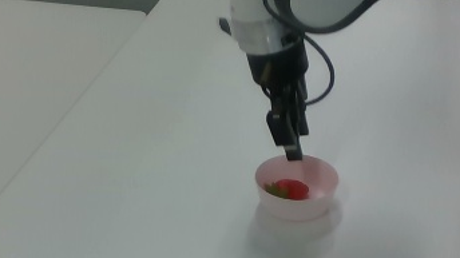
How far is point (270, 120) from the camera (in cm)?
105.0
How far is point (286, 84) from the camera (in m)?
1.046
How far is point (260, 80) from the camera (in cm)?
105.8
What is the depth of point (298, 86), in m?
1.091
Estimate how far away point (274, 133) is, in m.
1.067
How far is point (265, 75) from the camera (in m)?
1.045
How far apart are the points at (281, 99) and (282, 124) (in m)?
0.035
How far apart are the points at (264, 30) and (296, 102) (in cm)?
12.5
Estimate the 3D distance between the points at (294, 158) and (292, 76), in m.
0.126
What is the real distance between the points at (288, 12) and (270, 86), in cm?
17.3
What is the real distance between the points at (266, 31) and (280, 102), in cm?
10.5
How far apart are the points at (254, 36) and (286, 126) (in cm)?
12.6
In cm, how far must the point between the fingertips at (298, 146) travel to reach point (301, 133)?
2.6
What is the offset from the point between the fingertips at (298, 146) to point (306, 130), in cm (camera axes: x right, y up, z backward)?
1.3, 2.3, -1.0
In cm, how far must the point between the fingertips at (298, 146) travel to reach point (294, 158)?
4.1
